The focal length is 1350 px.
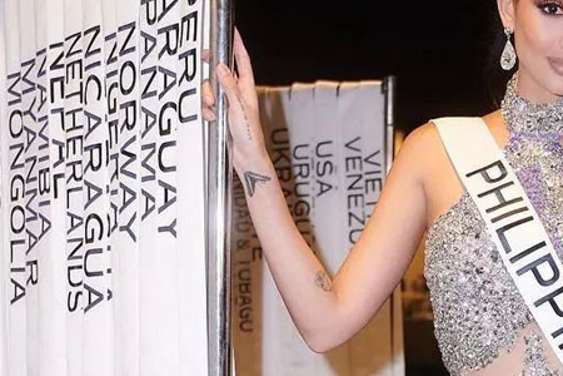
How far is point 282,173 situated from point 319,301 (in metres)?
2.28

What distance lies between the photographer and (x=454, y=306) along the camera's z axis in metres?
1.91

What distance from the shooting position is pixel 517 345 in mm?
1894

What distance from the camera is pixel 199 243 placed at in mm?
1849

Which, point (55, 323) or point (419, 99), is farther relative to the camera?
point (419, 99)

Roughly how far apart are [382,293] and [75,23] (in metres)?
0.77

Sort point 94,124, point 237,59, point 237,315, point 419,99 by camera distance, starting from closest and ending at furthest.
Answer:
point 237,59 < point 94,124 < point 237,315 < point 419,99

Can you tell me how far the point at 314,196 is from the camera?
13.3ft

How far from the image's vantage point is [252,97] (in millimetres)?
1768

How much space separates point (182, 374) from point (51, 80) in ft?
2.34

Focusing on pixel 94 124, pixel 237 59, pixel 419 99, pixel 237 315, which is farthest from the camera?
pixel 419 99

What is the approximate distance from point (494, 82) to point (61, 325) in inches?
32.5

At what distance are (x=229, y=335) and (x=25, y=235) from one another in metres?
0.78

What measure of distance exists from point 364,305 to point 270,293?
230 centimetres

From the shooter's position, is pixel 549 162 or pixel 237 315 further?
pixel 237 315

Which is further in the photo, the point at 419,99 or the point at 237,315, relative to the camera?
the point at 419,99

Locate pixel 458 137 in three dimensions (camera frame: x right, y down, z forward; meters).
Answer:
(0.26, -0.07, 1.98)

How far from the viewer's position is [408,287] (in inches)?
554

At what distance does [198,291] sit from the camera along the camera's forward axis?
72.8 inches

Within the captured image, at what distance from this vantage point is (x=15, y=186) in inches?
100

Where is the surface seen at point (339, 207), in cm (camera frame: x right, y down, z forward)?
(17, 6, 401)

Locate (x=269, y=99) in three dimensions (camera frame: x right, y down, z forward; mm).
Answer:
(-36, -270, 4163)

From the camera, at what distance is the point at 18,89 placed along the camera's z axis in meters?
2.55
